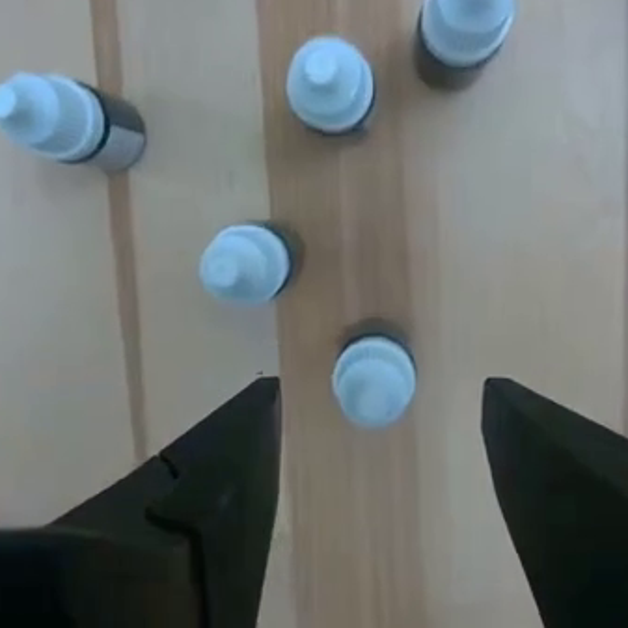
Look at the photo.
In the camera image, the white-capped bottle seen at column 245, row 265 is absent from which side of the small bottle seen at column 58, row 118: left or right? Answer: left
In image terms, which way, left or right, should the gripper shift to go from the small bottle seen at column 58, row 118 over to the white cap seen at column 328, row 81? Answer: right
